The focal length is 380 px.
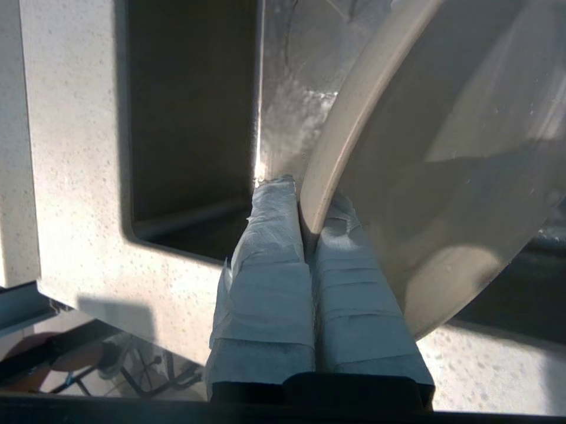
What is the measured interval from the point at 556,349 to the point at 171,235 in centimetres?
33.0

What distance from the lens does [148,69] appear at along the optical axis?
373 millimetres

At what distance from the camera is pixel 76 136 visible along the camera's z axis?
0.384 meters

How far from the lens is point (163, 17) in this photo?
37.6cm

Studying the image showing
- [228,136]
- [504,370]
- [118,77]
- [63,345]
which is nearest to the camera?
[504,370]

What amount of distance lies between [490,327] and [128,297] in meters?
0.324

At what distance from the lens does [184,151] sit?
0.431 m

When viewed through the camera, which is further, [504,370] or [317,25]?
[317,25]

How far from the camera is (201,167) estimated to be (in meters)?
0.456

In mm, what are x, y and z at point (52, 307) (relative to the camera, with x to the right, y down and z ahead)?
(-336, 139, 534)

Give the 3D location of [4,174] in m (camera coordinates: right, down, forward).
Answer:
(-0.311, -0.042, 0.406)

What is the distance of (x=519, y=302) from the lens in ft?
0.920

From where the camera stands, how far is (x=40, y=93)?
399mm

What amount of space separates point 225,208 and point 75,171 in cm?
18.4

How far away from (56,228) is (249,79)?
1.002ft

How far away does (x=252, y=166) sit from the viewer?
537 millimetres

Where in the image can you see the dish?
(447,148)

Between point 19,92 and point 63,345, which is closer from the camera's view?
point 19,92
